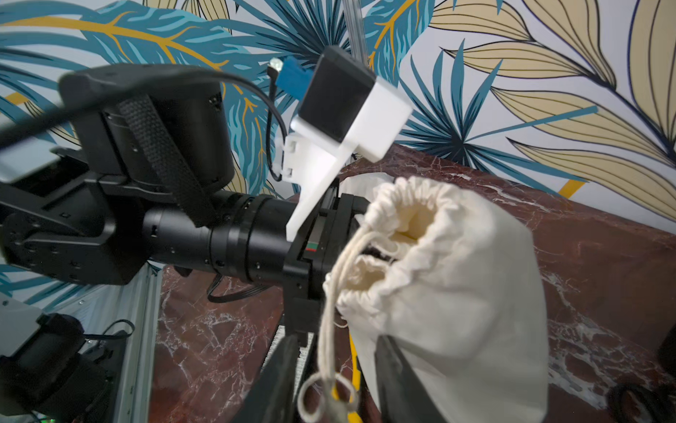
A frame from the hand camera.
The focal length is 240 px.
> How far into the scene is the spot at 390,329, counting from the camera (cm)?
approximately 9.0 centimeters
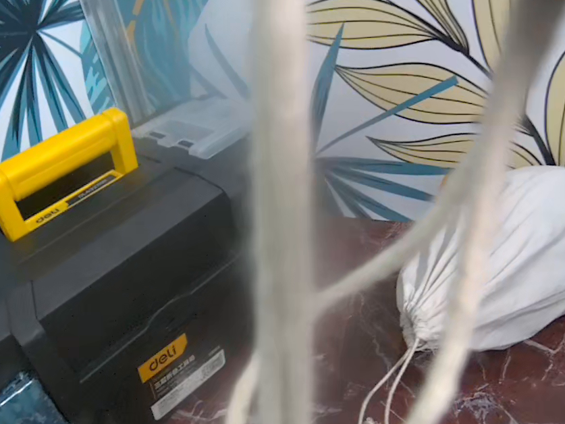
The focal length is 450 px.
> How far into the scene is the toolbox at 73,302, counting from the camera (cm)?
approximately 28.9 centimeters
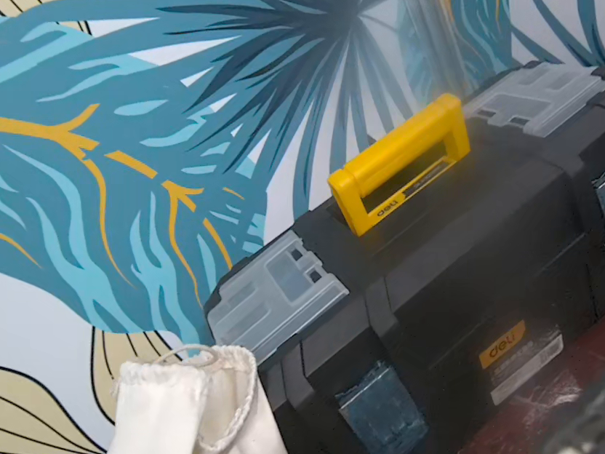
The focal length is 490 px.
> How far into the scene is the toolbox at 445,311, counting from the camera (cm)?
approximately 34.4 centimeters
